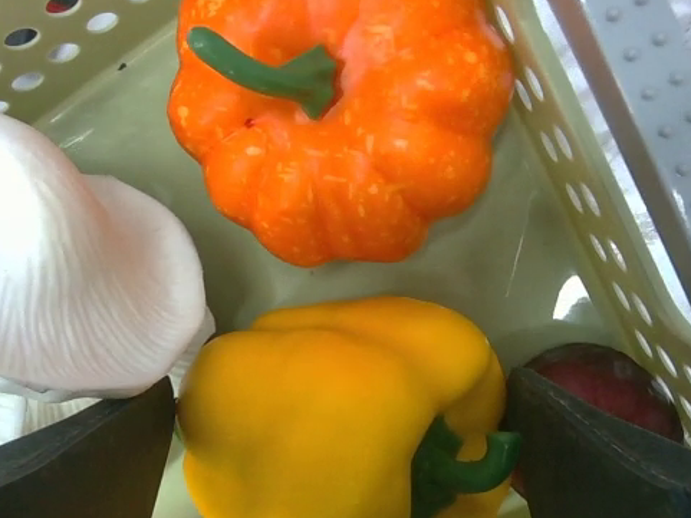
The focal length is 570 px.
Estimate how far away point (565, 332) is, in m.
0.175
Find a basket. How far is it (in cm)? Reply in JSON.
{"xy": [63, 46], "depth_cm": 15.6}
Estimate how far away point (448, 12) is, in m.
0.114
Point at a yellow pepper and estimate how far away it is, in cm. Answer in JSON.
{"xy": [348, 462], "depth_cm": 11.0}
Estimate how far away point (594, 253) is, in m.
0.156
